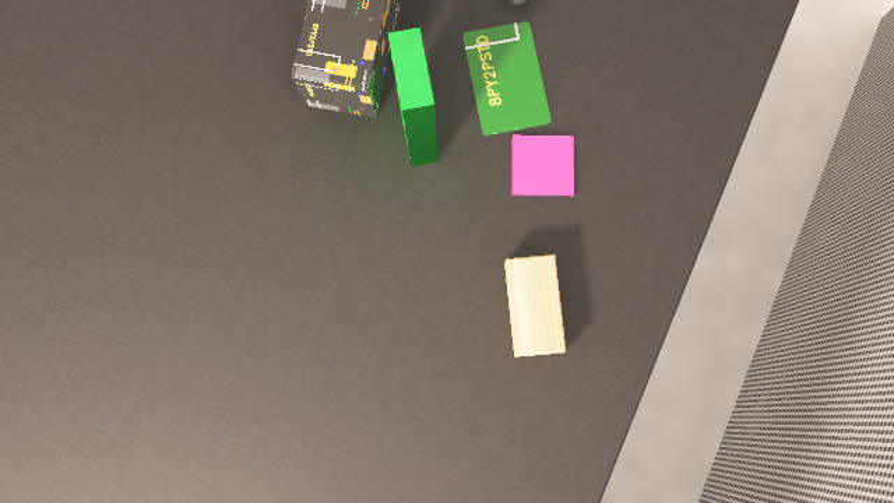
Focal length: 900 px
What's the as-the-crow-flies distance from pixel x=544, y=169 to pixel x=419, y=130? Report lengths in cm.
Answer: 12.2
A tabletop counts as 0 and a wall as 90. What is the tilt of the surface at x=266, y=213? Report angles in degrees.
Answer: 0
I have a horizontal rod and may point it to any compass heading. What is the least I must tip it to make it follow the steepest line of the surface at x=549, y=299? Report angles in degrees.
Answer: 0
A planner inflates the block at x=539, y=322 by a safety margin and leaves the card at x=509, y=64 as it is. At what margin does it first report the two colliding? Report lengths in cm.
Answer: 10.1
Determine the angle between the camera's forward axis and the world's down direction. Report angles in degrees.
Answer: 11
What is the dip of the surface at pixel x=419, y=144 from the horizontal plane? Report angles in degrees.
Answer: 90
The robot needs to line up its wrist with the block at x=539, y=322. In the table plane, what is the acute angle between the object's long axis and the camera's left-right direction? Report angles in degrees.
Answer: 85
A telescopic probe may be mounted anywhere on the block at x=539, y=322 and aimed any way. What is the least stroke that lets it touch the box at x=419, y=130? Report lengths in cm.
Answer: 9.3
